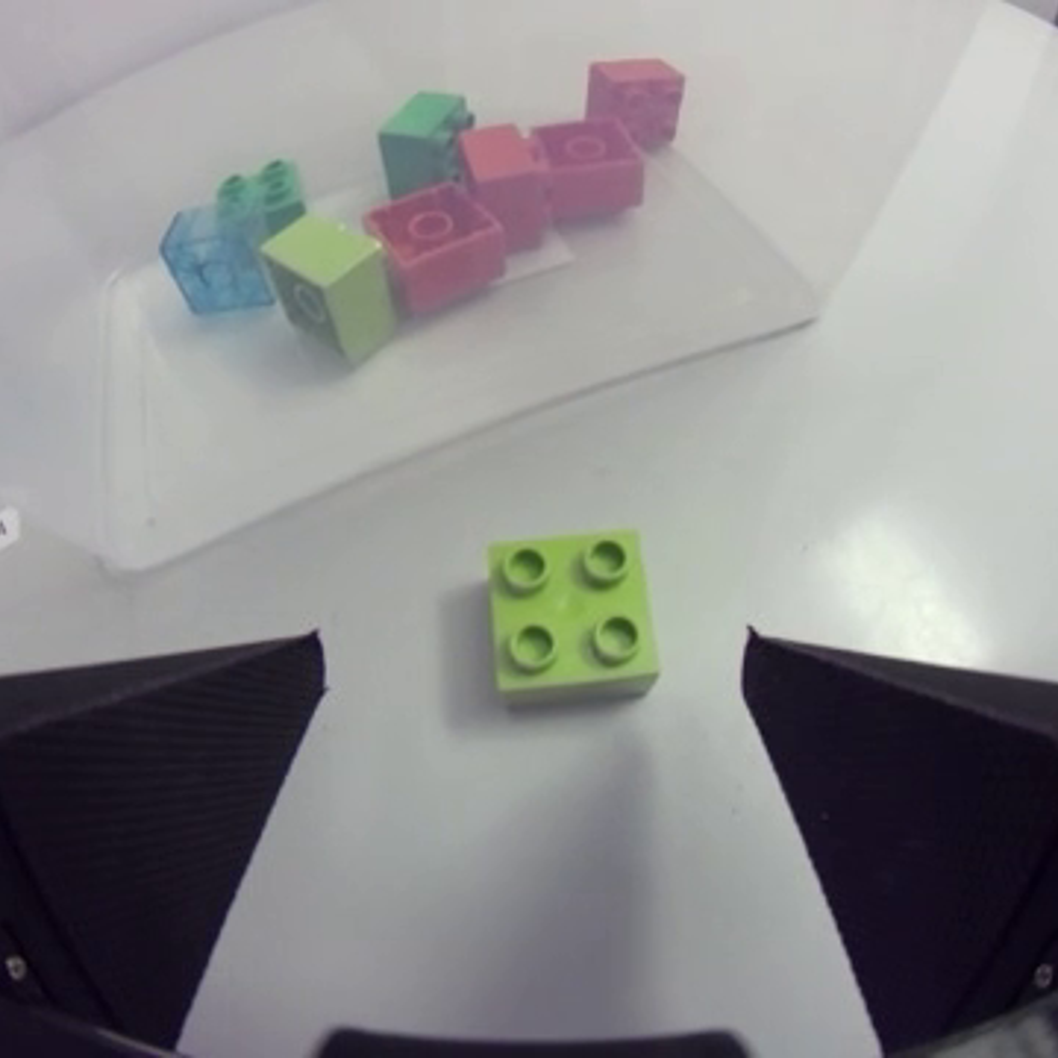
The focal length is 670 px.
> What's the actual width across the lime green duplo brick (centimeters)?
3.2 cm
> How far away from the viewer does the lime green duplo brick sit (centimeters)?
12.9 cm
